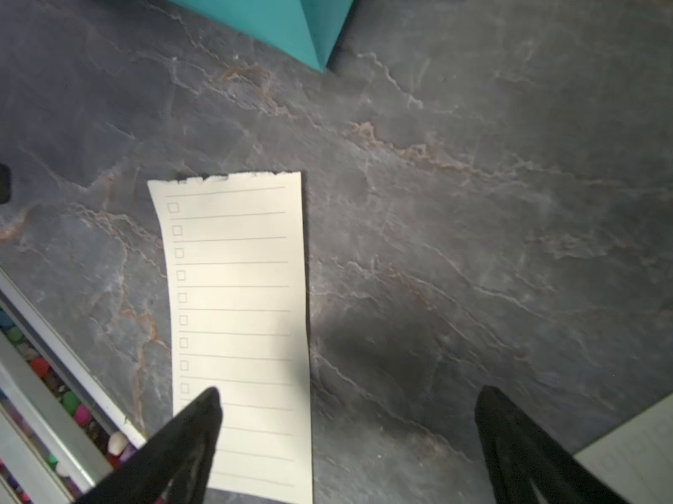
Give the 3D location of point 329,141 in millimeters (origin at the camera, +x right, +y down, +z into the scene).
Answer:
(-3, -45, 121)

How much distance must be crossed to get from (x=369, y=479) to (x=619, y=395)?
98 mm

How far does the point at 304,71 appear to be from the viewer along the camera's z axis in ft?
0.406

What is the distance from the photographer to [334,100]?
0.120m

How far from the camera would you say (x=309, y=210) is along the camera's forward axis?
0.124m

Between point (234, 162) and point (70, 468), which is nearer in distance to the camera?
point (234, 162)

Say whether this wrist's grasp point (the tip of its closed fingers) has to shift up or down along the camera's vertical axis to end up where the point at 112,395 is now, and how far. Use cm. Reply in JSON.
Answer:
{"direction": "down", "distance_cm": 2.1}

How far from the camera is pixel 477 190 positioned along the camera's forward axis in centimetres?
10.7

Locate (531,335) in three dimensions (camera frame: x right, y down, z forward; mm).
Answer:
(72, 29, 103)

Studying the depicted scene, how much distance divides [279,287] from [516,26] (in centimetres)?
13.5

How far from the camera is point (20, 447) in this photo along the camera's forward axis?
6.55 inches

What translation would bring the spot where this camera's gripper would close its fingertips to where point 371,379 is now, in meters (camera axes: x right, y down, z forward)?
(0.010, 0.001, 0.022)

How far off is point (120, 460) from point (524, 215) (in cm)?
22.1

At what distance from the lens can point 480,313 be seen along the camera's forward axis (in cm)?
10.7

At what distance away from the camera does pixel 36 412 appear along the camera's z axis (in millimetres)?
165

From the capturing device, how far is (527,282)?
0.103 metres

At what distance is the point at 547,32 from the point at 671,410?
131mm

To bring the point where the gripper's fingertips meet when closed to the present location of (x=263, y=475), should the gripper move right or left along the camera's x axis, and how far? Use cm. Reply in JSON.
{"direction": "left", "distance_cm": 3.8}

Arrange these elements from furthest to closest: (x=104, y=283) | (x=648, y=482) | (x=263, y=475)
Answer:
1. (x=104, y=283)
2. (x=263, y=475)
3. (x=648, y=482)

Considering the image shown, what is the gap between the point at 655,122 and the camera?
0.091 metres

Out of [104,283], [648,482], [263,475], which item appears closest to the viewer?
[648,482]

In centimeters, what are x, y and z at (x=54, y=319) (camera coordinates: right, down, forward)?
(-15.4, 3.4, 16.2)

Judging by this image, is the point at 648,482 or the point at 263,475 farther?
the point at 263,475

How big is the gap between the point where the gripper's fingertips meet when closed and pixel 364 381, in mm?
24

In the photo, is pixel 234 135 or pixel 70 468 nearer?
pixel 234 135

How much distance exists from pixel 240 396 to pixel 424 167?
0.409 ft

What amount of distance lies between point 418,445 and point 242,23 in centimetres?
17.8
